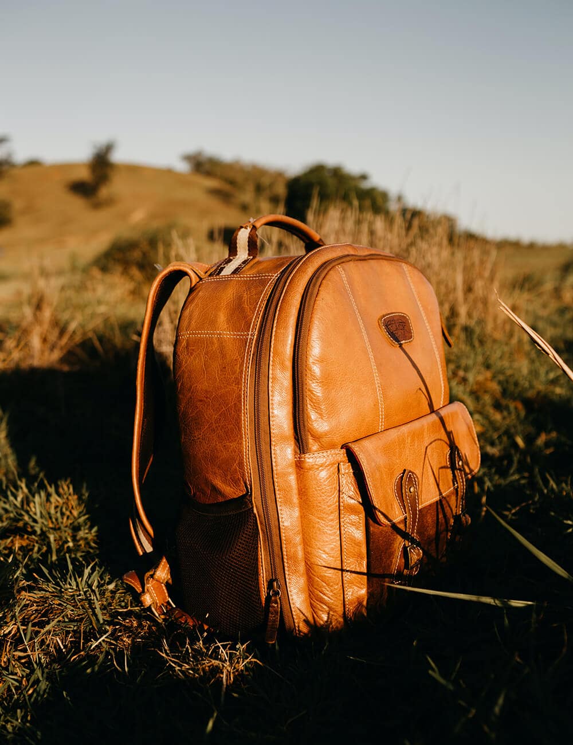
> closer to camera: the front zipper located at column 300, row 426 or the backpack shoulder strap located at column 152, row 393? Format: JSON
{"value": "front zipper"}
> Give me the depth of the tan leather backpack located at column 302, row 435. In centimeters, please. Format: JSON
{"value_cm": 59.2}
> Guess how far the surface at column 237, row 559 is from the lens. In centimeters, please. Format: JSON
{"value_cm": 61.3}
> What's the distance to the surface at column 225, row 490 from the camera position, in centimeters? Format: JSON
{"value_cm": 62.5}
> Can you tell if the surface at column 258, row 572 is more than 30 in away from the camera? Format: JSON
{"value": false}
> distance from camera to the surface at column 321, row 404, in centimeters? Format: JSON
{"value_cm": 59.5}
